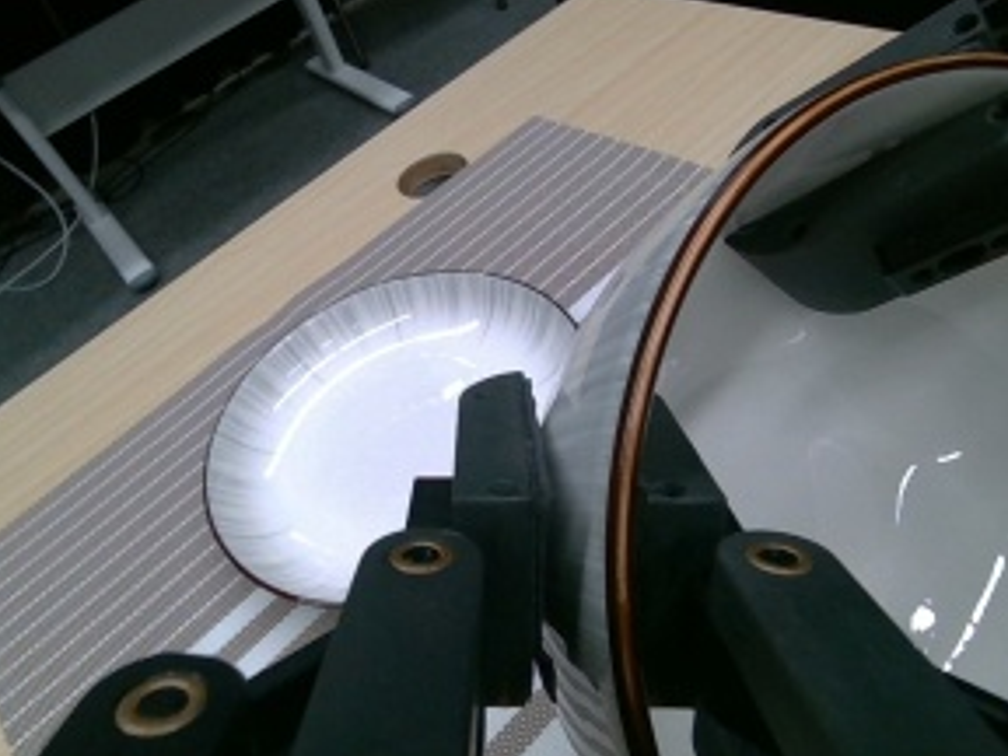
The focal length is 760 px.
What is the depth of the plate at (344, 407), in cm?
34.7
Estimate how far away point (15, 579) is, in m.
0.377
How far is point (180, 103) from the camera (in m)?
2.176
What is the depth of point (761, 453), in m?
0.136
